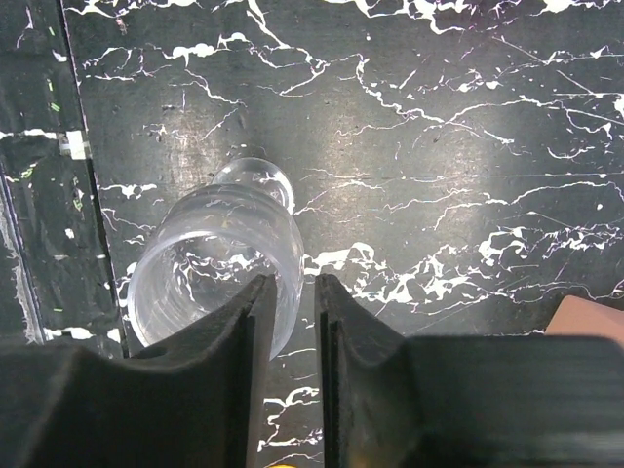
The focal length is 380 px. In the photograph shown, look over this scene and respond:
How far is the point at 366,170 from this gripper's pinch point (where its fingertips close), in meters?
0.17

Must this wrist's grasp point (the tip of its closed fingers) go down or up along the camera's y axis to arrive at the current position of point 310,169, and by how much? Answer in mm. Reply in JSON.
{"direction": "up", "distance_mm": 70}

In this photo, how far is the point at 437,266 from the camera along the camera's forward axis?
0.33 m

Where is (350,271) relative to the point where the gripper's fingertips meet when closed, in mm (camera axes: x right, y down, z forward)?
(40, 12, 176)

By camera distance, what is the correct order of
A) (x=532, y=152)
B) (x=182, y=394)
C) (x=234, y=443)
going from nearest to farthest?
(x=182, y=394)
(x=234, y=443)
(x=532, y=152)

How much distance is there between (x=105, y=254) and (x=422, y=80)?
0.927 ft

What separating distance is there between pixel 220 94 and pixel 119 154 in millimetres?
88

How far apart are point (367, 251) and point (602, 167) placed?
8.16 inches

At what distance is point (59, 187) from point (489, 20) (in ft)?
1.12

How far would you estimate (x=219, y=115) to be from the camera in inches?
11.07

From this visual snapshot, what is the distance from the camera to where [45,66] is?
0.867ft

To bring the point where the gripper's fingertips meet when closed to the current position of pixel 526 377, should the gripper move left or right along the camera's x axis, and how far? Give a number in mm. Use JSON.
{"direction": "right", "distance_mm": 26}

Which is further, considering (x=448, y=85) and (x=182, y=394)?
(x=448, y=85)

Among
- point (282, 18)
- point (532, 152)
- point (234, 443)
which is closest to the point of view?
point (234, 443)

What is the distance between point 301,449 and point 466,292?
0.22 m

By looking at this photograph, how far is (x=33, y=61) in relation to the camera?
0.26 meters

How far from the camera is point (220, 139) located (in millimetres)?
286

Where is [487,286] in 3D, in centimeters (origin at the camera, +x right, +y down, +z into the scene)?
(15.6, 4.3, 34.0)

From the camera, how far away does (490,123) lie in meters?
0.30

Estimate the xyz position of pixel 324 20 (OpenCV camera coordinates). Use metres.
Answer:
(0.008, -0.152, 0.268)

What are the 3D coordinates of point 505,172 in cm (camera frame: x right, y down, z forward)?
(15.7, -5.3, 31.0)

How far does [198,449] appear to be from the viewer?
0.196 feet

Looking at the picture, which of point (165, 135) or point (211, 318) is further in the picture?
point (165, 135)

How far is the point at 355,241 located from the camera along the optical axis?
31.8 cm

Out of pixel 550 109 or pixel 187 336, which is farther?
pixel 550 109

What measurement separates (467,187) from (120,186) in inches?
10.77

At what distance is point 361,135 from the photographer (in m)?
0.29
